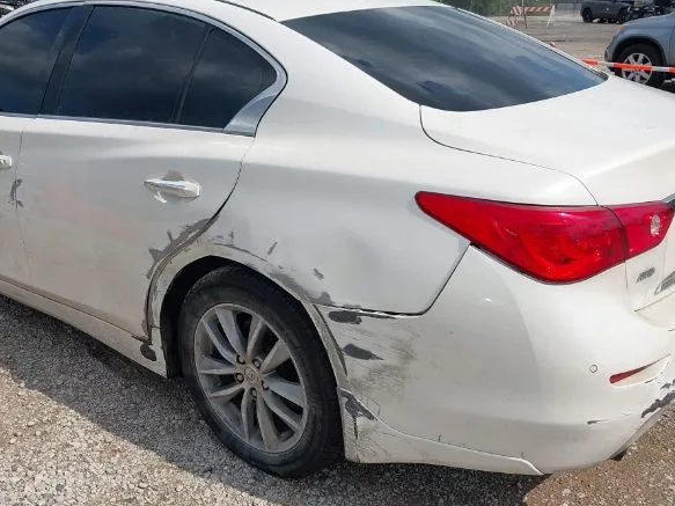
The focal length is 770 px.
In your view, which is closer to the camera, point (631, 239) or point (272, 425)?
point (631, 239)

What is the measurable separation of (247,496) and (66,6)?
218cm

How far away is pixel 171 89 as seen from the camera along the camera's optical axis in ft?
9.07

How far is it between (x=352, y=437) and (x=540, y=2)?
46.4 meters

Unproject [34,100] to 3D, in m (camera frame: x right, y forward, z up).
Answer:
(-1.31, 3.21, 0.66)

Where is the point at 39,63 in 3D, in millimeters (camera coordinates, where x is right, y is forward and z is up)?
(-1300, 3250, 830)

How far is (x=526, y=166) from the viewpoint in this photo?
2.08m

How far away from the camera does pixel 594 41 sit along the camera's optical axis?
86.3 feet

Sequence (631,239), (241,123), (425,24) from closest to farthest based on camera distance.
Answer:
1. (631,239)
2. (241,123)
3. (425,24)

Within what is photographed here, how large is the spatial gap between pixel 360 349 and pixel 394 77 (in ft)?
2.91

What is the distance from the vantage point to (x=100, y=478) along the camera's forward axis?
2.68m

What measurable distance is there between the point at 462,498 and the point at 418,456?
1.45 ft

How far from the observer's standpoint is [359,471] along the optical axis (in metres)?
2.76

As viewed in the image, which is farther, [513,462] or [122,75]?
[122,75]

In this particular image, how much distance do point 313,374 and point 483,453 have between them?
548 mm

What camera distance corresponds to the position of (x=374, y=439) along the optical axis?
2341mm

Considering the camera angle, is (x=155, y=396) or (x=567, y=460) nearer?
(x=567, y=460)

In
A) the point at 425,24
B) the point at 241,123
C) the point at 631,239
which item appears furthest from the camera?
the point at 425,24

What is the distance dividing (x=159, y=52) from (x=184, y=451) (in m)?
1.50

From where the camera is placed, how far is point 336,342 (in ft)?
7.45

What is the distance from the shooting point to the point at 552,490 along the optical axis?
2672mm

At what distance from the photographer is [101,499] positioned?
2.57m

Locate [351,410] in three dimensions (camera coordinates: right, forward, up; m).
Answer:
(0.04, 2.35, -0.48)
